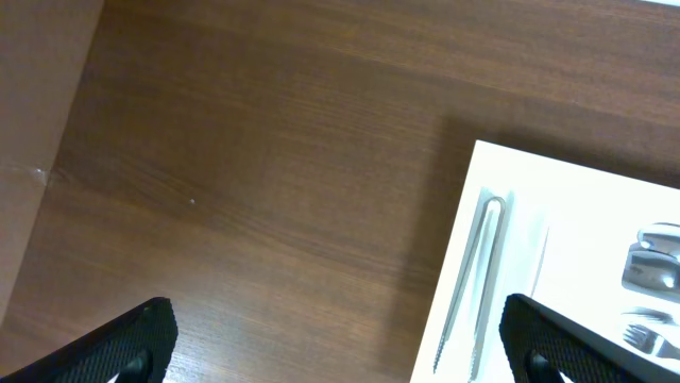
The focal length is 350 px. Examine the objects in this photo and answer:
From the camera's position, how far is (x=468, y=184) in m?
0.386

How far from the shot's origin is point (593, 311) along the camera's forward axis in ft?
1.307

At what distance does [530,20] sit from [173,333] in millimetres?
518

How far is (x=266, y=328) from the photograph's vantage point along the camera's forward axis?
45.1 centimetres

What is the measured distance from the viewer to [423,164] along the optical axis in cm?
44.1

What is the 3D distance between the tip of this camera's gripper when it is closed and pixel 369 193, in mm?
356

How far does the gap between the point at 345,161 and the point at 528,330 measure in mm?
382

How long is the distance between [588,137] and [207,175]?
1.619 feet

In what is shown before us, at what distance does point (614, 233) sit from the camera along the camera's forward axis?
0.402m

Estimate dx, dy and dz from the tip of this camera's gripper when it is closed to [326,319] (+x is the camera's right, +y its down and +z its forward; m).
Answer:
(-0.018, 0.129, 0.346)

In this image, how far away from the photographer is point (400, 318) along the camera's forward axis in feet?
1.409

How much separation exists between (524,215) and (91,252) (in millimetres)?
592

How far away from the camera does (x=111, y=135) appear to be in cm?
50.6

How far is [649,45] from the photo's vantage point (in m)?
0.416

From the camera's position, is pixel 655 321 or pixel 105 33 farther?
pixel 105 33

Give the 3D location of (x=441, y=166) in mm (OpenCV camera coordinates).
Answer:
(127, -33, 438)

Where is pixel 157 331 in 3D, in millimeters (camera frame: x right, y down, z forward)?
(-47, 35, 87)

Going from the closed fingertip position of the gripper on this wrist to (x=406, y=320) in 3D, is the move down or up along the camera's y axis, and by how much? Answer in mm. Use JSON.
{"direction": "down", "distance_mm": 126}

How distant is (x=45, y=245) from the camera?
50.5cm

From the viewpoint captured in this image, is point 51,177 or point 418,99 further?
point 51,177

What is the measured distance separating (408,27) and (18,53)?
1.667ft

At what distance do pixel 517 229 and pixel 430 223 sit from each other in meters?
0.104

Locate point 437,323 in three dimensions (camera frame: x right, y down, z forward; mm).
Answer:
(105, 144, 377)

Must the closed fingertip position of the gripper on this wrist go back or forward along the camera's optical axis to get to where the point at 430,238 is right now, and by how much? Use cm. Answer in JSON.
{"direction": "forward", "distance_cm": 33.7}

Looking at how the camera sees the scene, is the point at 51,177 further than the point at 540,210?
Yes
